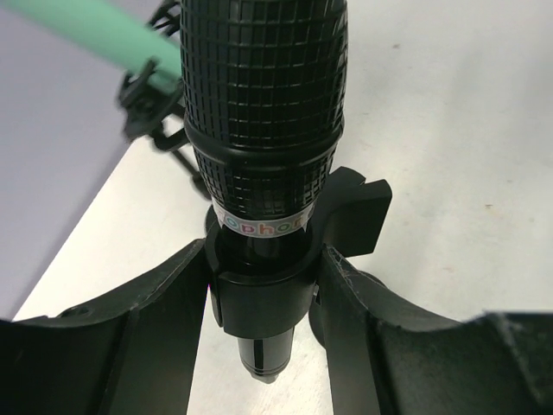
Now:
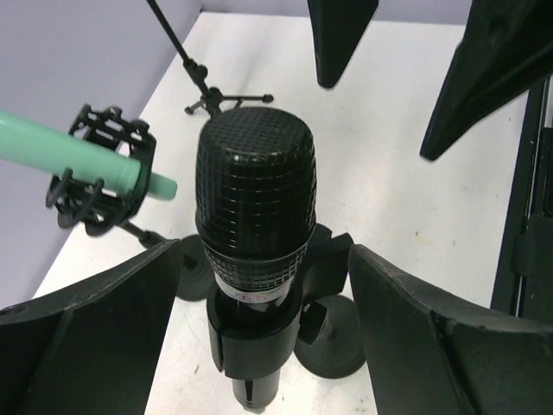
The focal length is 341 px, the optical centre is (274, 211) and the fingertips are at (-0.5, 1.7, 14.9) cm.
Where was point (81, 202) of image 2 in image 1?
[151, 104]
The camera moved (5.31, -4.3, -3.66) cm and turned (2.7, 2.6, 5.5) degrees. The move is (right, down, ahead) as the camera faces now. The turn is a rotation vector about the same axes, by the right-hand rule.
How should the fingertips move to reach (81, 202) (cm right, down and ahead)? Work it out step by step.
In image 1: (151, 104)
Lens distortion: small
With the camera's turn undone = (151, 104) rotated by (-2.7, -2.6, -5.5) degrees = (126, 133)
Parallax in y = 133 − 202 = -69 px
Pixels from centre = 133 − 211 = -78 px
Depth = (focal length × move down − pixels from centre × move ahead) / parallax = (341 × (-4.3) − (-78) × (-3.66)) / (-69) = (-1466.3 − 285.48) / (-69) = -1751.78 / (-69) = 25.4 cm
Right of the camera ≈ -14.5 cm
Down from the camera ≈ -0.6 cm
From the fingertips = (right, down, depth) − fingertips = (-14.5, -0.6, 25.4) − (-0.5, 1.7, 14.9) = (-14.0, -2.3, 10.5) cm
Would closing now pinch that exact spot? no
